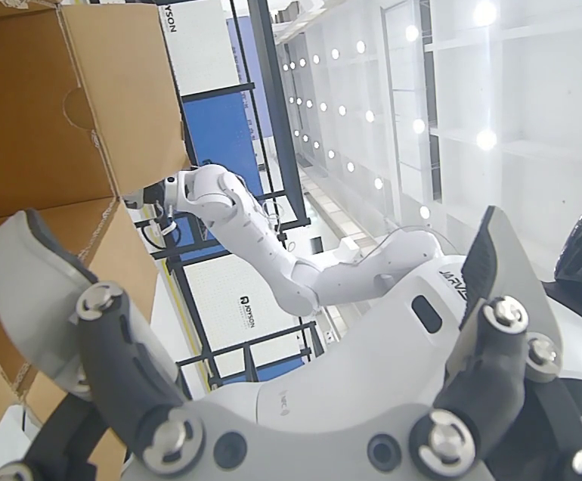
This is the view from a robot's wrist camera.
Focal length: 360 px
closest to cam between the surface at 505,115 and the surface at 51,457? The surface at 51,457.
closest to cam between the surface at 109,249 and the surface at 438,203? The surface at 109,249.
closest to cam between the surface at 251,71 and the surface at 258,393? The surface at 258,393.
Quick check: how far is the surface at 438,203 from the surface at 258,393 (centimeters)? Roughly 499 centimeters.
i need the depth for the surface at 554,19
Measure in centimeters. Roughly 272 centimeters.
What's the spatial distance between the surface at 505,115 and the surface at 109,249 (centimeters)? Roughly 418 centimeters.
